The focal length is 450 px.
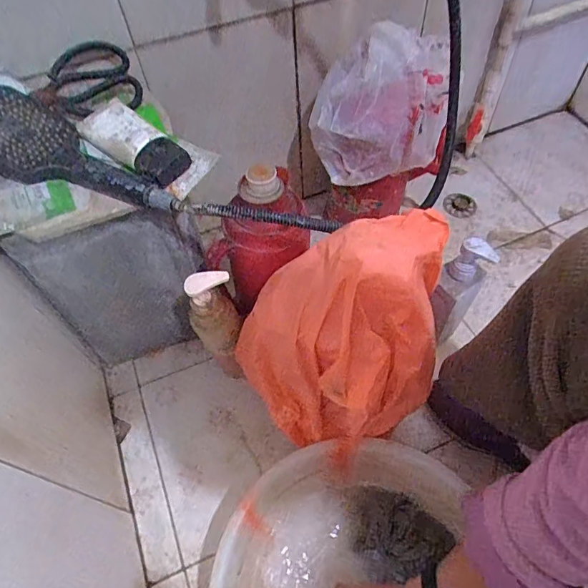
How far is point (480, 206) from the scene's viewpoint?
94.5cm

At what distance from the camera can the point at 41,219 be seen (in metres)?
0.503

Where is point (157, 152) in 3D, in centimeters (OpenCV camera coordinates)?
(-15.8, -16.4, 51.6)

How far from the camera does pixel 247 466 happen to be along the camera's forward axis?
0.679m

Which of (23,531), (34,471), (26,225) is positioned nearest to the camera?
(23,531)

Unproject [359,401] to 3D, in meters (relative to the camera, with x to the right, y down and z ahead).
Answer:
(0.071, 0.117, 0.482)

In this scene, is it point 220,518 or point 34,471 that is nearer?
point 34,471

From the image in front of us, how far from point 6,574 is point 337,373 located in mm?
328

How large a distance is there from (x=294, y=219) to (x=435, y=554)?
0.454 metres

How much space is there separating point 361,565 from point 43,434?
42.3cm

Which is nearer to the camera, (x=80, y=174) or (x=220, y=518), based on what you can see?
(x=80, y=174)

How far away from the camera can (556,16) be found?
0.856 metres

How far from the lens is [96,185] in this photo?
0.519 meters

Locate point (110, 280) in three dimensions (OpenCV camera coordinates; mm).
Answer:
(-256, -19, 621)

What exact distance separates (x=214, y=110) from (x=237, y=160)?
11.5 centimetres

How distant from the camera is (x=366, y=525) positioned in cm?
59.6

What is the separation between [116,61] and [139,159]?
203 millimetres

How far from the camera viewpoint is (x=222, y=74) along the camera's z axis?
2.386 ft

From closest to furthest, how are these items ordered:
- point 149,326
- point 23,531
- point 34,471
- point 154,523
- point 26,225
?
point 23,531 < point 34,471 < point 26,225 < point 154,523 < point 149,326

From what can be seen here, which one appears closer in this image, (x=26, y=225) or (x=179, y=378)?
(x=26, y=225)

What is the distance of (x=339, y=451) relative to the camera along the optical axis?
605 mm

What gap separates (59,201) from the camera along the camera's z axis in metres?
0.518

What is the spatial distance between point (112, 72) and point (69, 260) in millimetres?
271
